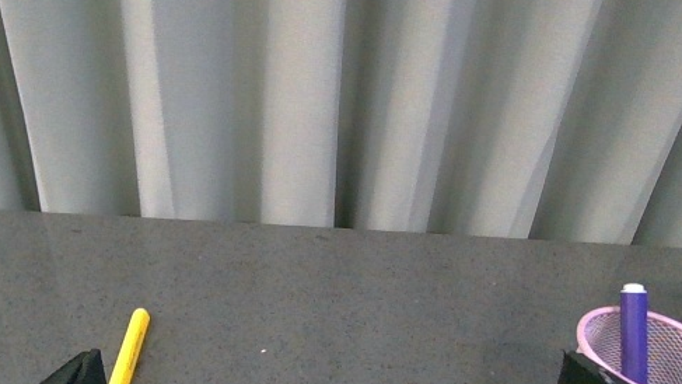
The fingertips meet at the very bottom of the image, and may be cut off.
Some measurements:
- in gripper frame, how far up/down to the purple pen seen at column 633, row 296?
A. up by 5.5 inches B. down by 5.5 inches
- B. down by 5.5 inches
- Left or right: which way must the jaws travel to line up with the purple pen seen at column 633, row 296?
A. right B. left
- A. right
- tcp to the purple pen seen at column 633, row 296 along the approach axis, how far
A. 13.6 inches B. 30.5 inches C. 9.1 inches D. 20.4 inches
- C. 9.1 inches
